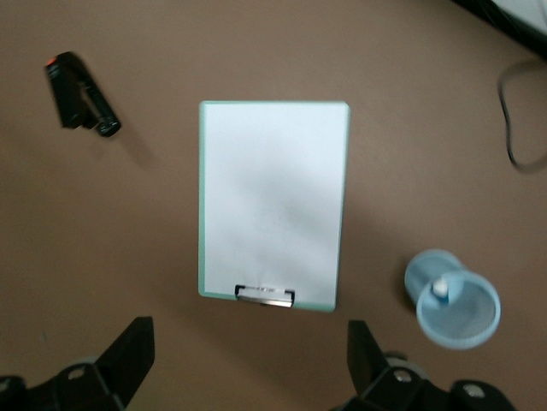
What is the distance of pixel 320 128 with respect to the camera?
1.556 ft

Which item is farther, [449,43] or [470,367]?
[470,367]

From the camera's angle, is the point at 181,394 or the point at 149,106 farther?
the point at 181,394

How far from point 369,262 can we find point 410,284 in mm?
67

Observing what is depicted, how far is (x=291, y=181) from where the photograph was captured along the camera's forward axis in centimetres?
49.1

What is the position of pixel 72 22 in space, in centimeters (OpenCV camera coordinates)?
(-32.5, -29.4, 52.3)

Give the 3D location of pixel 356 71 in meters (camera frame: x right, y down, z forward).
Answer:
(0.113, -0.188, 0.458)

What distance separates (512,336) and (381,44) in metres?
0.448

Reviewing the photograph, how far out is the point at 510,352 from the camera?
18.39 inches

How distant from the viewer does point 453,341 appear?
389mm

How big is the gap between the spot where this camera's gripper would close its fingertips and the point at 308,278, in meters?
0.350

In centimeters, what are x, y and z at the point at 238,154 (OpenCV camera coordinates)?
(-5.6, -7.9, 50.1)

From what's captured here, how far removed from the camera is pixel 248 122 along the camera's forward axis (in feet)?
1.614

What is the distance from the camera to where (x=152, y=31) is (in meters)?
0.502

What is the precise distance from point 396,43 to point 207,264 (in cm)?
42.5

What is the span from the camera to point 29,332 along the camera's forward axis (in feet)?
2.031

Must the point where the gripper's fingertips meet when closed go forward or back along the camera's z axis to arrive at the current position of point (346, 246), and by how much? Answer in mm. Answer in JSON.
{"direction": "forward", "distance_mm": 327}

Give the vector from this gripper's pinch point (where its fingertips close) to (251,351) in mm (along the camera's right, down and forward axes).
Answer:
(-29, 177, 377)

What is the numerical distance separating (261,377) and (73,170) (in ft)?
1.539

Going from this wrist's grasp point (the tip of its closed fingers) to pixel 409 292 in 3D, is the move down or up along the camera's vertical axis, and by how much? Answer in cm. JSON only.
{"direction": "down", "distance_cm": 5.8}

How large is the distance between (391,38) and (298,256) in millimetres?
331

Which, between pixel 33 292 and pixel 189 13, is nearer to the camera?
pixel 189 13

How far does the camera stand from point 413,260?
0.469 m

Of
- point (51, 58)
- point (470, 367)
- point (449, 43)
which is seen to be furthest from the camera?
point (51, 58)

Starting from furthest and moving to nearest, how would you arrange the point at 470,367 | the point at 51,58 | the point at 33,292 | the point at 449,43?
the point at 33,292
the point at 51,58
the point at 470,367
the point at 449,43

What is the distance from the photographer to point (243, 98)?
0.491m

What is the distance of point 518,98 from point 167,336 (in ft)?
2.081
